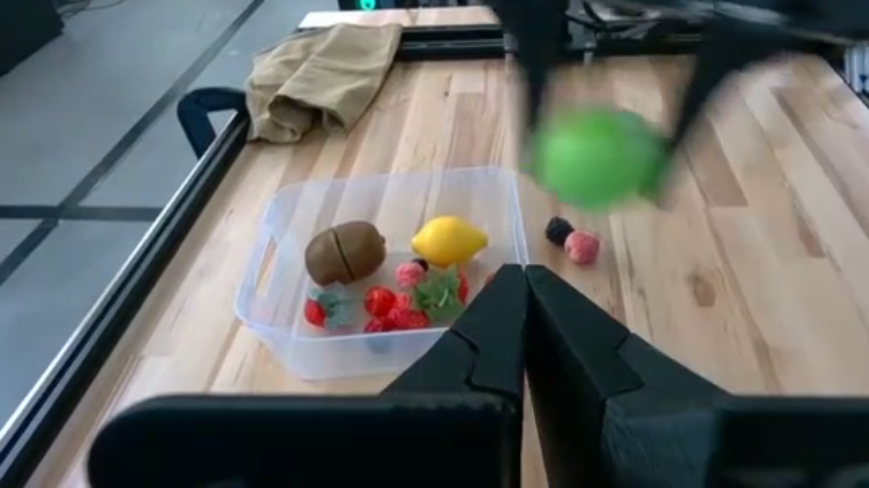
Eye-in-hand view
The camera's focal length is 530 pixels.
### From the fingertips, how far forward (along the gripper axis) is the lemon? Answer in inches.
approximately 11.6 inches

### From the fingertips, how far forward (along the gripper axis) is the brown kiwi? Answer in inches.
approximately 11.5 inches

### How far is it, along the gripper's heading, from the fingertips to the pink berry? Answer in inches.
approximately 12.6 inches

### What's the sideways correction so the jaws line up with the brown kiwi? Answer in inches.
4.9 inches to the left

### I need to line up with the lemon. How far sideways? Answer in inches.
1.6 inches to the left

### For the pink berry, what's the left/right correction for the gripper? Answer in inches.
2.8 inches to the right

